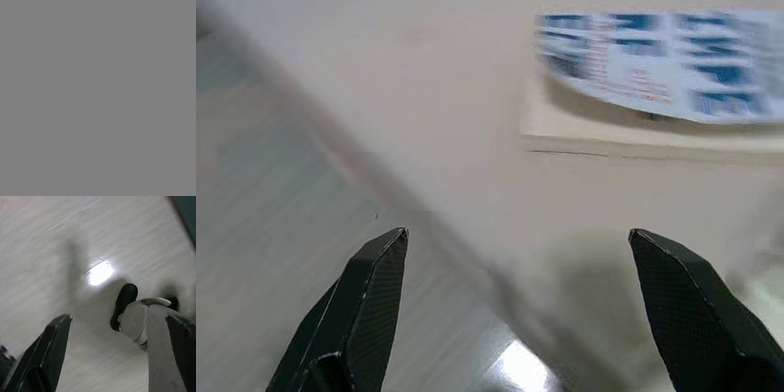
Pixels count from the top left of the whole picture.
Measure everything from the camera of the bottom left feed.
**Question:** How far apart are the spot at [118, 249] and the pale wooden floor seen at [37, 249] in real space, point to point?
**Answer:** 30.2 centimeters

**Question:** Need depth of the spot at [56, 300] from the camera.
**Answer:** 66.2 centimeters

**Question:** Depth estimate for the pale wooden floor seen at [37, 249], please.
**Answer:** 62.2 centimeters

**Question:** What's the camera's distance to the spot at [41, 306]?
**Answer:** 66.3 centimeters

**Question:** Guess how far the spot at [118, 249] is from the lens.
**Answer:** 62.2 centimeters

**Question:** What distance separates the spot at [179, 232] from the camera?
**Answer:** 62.7 centimeters

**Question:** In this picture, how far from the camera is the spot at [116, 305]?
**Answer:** 59.2 centimeters

